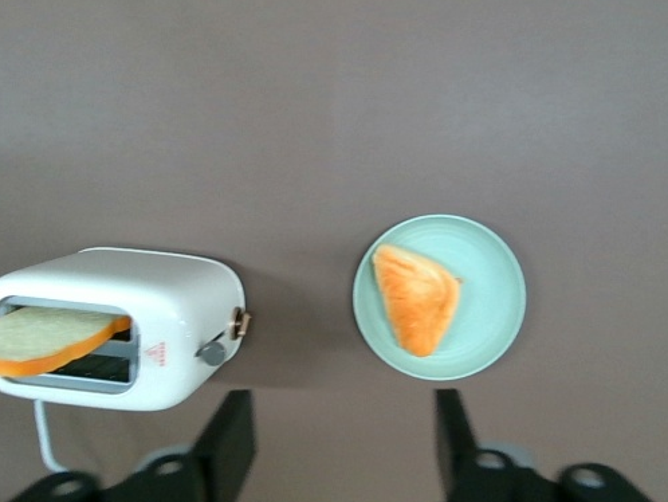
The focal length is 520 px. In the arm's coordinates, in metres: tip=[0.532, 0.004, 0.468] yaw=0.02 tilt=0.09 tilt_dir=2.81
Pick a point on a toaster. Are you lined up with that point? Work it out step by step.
Toaster: pixel (181, 301)
Spot straight below the gripper: (406, 228)
Gap right in the image ≈ -0.216 m
Gap up in the image ≈ -0.053 m
Image right, in the arm's axes = (cos(yaw), sin(yaw)) = (cos(0.02), sin(0.02)) = (1.000, 0.020)
Image up, in the arm's axes = (-sin(yaw), cos(yaw)) = (-0.020, 1.000)
Move = gap right × image right + gap up × image up = -0.216 × (1.000, 0.020) + (-0.053) × (-0.020, 1.000) = (-0.215, -0.057) m
Target = tip + move = (0.532, 0.004) + (-0.215, -0.057) = (0.317, -0.053) m
Distance to move = √((-0.215)² + (-0.057)²) = 0.222 m
Lined up (within 0.02 m)? 0.222 ≥ 0.02, so no
